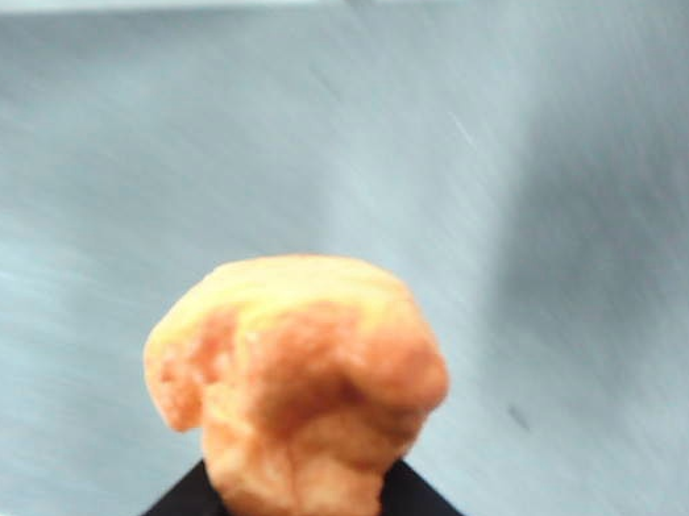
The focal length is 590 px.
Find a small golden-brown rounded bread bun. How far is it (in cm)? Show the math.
Position in the image: (301, 400)
Opposite edges: (208, 473), (425, 321)
Size in pixels = √((425 - 208)² + (473 - 321)²) = 265 px
Physical size ≈ 3.8 cm
Depth = focal length × physical size / size in pixels = 590 × 3.8 / 265 = 8.5 cm
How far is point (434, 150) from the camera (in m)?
0.255
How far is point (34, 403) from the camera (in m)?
0.341
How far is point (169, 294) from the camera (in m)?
0.306
